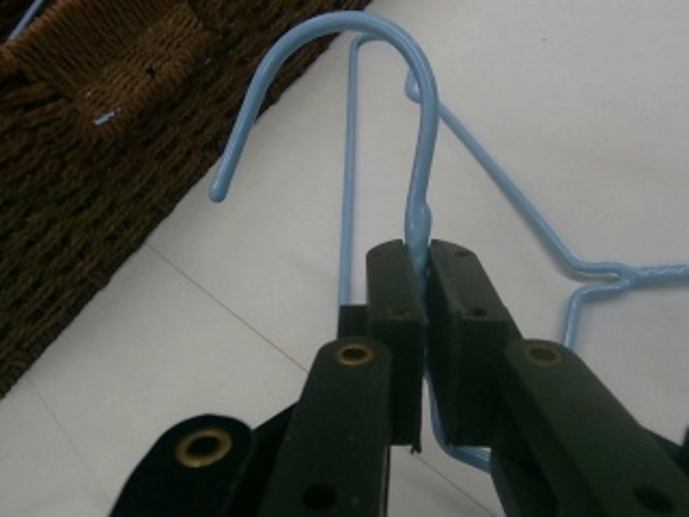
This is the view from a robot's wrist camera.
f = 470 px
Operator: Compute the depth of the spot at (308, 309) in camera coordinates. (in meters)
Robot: It's about 0.216 meters away.
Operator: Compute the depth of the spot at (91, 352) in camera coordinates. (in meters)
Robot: It's about 0.251 meters away.
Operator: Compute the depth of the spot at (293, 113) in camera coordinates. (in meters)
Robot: It's about 0.291 meters away.
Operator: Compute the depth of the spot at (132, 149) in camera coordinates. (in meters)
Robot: It's about 0.256 meters away.
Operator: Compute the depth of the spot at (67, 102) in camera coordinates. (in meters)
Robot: It's about 0.218 meters away.
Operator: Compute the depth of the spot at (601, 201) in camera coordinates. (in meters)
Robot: It's about 0.190 meters away.
